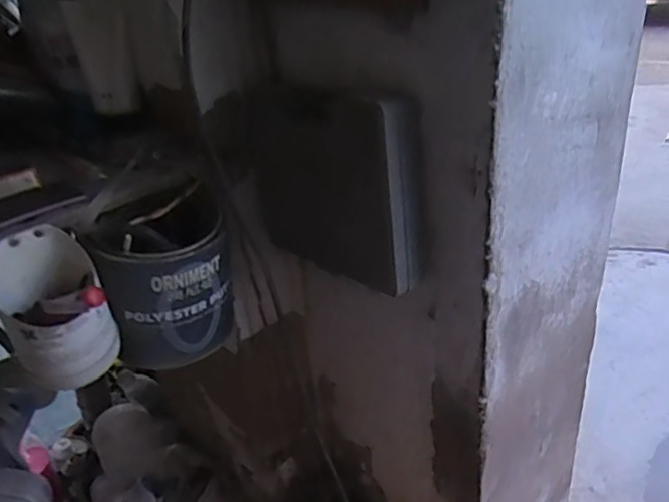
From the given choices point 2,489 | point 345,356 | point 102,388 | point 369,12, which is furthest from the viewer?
point 102,388

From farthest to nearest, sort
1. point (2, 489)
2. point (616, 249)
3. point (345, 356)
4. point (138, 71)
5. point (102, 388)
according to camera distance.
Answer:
1. point (616, 249)
2. point (102, 388)
3. point (345, 356)
4. point (138, 71)
5. point (2, 489)

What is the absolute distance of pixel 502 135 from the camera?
1.668ft

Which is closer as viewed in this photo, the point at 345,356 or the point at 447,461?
the point at 447,461

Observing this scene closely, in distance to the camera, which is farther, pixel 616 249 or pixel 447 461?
pixel 616 249

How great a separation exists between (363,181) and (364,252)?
0.079 meters

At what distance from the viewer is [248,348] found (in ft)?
2.920

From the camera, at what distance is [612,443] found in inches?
53.61

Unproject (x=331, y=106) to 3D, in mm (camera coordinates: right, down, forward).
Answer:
(-3, -148, 604)

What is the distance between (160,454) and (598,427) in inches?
39.46

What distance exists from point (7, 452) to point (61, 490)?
58.1cm

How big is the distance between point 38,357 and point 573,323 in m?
0.612

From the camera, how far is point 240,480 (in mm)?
1009

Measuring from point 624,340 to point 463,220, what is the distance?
1329 mm

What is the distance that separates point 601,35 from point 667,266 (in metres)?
1.752

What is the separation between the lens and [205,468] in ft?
3.453

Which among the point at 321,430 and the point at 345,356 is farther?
the point at 321,430

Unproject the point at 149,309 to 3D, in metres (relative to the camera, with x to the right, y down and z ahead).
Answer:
(-0.193, 0.061, 0.615)

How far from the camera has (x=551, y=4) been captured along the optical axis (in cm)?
49.0

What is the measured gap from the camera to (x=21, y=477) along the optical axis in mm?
631

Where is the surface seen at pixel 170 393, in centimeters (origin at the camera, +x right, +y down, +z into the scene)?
(-32.0, 27.6, 114.5)

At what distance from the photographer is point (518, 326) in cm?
64.5

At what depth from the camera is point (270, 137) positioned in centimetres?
66.2
